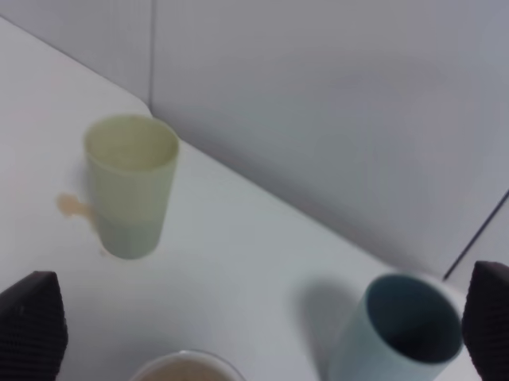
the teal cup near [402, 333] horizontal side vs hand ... right
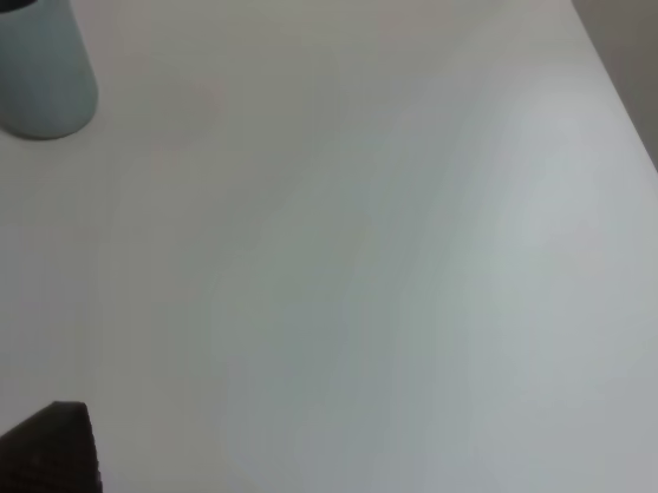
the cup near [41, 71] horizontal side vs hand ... left
